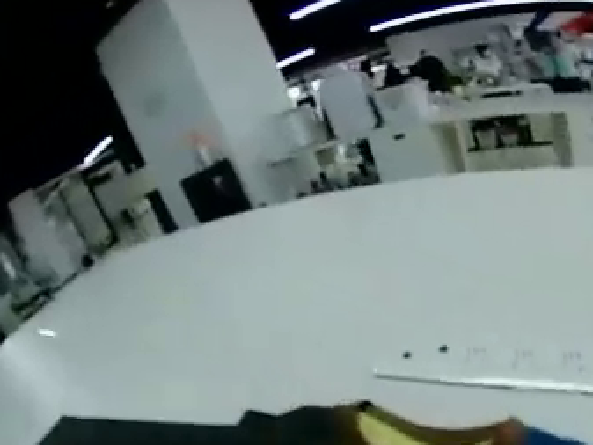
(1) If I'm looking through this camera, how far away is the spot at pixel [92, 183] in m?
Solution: 5.66 meters
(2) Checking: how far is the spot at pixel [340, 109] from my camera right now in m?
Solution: 2.25 meters
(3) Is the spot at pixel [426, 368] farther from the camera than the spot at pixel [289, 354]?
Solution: no
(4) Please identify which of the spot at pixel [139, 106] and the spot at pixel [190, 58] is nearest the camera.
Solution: the spot at pixel [190, 58]
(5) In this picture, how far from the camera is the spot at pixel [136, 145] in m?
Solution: 3.02 meters
